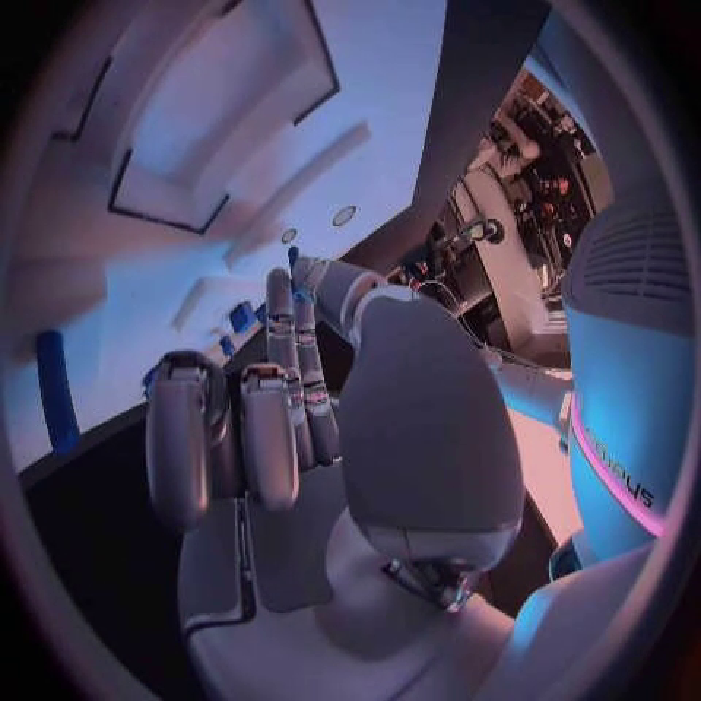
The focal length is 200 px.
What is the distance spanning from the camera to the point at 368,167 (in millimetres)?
114

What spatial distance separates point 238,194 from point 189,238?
0.104 ft

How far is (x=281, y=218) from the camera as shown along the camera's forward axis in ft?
0.353

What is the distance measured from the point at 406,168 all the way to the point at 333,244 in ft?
0.315

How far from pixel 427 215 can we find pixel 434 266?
0.263 metres

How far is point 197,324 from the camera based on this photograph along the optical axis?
148 mm

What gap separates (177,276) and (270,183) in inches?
2.78

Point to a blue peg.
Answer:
[56,387]

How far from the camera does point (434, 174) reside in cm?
17.8

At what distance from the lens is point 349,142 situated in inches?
3.37

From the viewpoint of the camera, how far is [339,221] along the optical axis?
157 millimetres

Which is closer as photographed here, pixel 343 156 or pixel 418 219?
pixel 343 156

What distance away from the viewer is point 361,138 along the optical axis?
8.7 cm

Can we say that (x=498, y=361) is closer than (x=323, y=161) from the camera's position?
No

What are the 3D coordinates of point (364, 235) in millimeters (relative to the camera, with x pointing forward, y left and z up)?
(233, -24, 116)

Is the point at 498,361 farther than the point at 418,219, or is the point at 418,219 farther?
the point at 498,361

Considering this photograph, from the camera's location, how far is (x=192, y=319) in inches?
5.25

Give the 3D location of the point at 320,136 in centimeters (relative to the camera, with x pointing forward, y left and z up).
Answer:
(7.4, 1.2, 8.4)
